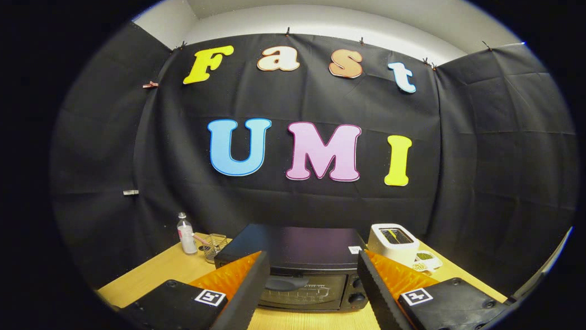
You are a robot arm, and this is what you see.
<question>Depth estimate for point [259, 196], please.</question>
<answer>32.8 in.</answer>
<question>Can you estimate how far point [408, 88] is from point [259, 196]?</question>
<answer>My estimate is 43.7 in.</answer>
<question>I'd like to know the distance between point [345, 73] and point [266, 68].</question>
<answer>approx 16.7 in</answer>
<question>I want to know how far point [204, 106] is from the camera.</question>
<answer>Its depth is about 32.8 in.</answer>
